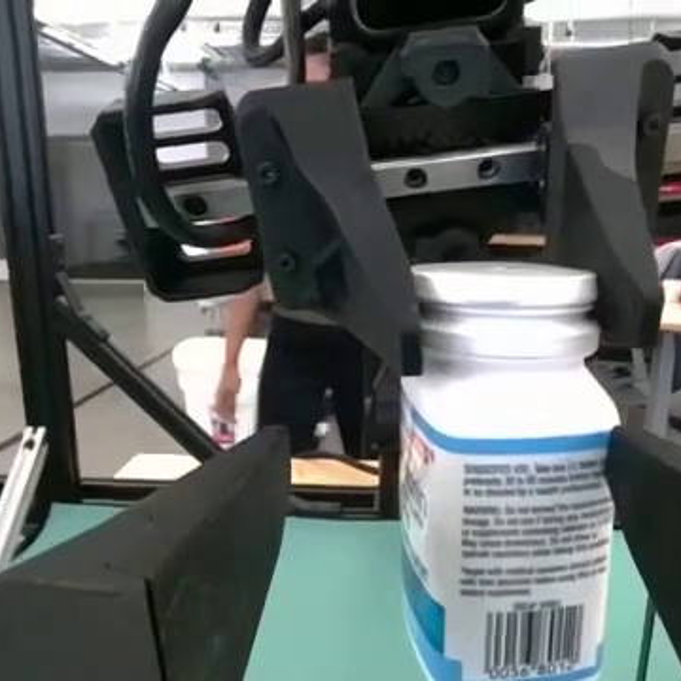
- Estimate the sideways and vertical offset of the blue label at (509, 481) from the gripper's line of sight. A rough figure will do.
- The lateral and vertical move bringing the gripper in line with the blue label at (509, 481) is 1 centimeter to the right and 1 centimeter down.
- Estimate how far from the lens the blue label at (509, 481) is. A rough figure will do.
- Looking through the camera, the blue label at (509, 481) is about 11 centimeters away.
